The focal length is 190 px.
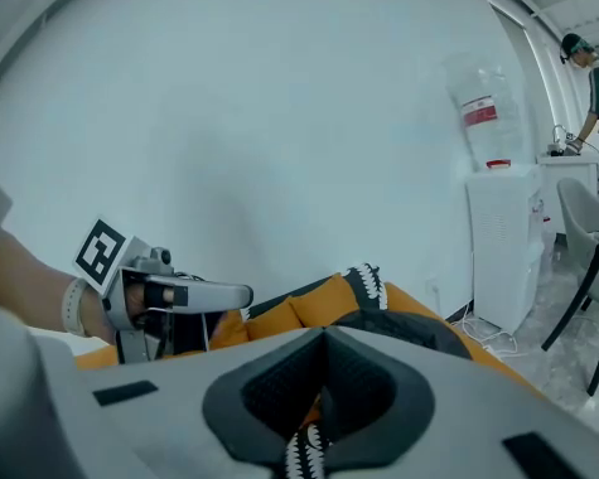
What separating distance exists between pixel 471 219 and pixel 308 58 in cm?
104.4

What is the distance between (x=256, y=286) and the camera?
2.255 feet

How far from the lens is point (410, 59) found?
0.544 m

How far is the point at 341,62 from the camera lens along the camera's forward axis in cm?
54.0

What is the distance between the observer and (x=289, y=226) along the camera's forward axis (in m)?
0.655

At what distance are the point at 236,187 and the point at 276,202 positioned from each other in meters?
0.143

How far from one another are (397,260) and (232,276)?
0.650 meters

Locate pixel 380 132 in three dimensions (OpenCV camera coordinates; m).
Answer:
(0.296, -0.405, 0.612)

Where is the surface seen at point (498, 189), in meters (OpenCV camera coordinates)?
(0.812, -0.197, 0.514)

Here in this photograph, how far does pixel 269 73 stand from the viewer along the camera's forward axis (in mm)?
535

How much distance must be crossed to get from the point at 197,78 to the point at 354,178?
0.679m

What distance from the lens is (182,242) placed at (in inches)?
24.76

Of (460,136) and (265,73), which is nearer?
(265,73)

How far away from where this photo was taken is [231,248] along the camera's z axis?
2.137 feet

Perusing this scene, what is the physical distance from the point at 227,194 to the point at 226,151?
0.466ft

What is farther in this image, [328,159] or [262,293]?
[262,293]

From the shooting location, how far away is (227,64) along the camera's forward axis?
514 mm

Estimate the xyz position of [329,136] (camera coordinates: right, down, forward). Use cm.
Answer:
(9.8, -35.9, 60.3)

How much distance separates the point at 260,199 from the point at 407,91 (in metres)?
0.750

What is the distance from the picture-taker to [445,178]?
672mm
